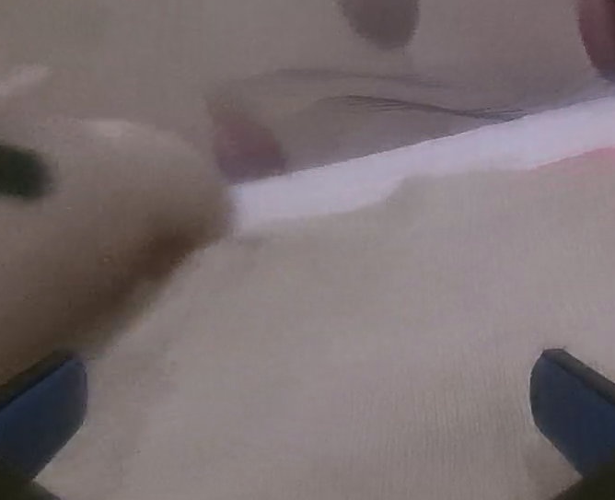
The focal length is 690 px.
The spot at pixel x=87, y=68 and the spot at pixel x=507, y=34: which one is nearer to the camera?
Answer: spot at pixel x=507, y=34
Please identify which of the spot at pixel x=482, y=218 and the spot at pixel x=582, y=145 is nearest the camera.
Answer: spot at pixel x=482, y=218
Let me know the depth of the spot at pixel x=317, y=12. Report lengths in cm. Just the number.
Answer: 43.1
